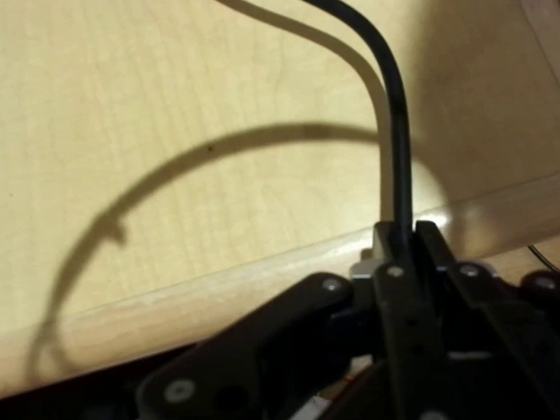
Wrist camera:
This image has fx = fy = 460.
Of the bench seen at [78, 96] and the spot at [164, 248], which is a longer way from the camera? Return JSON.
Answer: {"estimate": "bench seen at [78, 96]"}
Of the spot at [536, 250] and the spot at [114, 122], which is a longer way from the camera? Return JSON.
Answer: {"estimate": "spot at [536, 250]"}
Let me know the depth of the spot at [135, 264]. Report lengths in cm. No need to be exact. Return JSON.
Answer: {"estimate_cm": 22}
